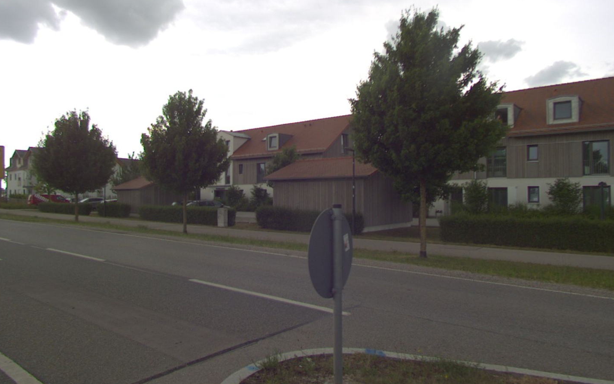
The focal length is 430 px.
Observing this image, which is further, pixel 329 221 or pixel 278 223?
pixel 278 223

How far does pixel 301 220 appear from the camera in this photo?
23.3 metres

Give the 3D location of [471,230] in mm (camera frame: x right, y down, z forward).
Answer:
(6631, 1523, 18129)

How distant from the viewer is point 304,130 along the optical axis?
153 feet

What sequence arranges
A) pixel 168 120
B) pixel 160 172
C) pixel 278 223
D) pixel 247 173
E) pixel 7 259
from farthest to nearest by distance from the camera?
pixel 247 173 → pixel 278 223 → pixel 168 120 → pixel 160 172 → pixel 7 259

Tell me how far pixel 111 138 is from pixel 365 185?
59.7 ft

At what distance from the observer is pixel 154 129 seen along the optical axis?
1899 centimetres

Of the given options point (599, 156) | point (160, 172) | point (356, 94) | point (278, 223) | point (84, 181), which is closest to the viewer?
point (356, 94)

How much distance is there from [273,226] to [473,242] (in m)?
11.1

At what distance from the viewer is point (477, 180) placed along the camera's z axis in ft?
103

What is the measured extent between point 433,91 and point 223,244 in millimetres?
7351

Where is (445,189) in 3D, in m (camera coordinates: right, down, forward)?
(7.29, -0.15, 23.40)

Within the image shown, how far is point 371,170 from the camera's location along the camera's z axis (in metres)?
21.8

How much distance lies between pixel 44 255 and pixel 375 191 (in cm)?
1675

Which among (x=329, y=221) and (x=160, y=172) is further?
(x=329, y=221)

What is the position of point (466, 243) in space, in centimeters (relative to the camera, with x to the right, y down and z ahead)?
(613, 193, 1732)

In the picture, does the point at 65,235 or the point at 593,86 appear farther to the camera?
the point at 593,86

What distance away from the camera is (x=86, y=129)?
26866 millimetres

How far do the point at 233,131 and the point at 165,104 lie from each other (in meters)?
37.3

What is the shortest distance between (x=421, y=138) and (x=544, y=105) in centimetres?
2587

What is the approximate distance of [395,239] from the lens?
18697 mm

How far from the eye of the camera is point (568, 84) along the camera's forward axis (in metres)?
34.1

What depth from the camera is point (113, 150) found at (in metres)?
28.3
